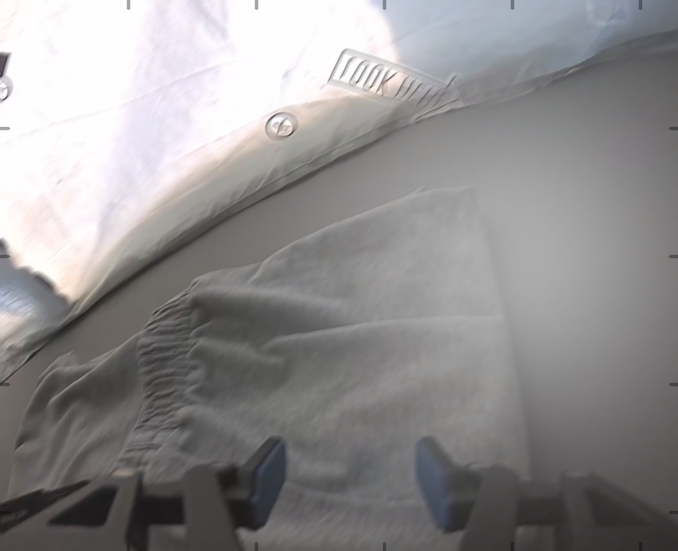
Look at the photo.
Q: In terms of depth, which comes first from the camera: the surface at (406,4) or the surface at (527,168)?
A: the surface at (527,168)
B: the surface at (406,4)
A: A: the surface at (527,168)
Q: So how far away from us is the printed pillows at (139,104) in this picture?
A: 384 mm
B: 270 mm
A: A: 384 mm
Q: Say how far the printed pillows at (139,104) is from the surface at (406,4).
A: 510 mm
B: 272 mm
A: B: 272 mm
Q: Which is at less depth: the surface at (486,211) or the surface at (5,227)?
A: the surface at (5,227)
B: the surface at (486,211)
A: B: the surface at (486,211)
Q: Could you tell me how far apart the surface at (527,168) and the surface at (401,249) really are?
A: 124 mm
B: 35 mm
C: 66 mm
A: A: 124 mm
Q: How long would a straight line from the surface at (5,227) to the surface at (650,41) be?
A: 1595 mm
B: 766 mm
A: B: 766 mm
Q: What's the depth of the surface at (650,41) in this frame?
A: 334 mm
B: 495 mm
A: A: 334 mm
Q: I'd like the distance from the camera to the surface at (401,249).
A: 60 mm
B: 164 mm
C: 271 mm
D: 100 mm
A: C: 271 mm
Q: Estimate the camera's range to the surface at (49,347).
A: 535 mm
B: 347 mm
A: A: 535 mm
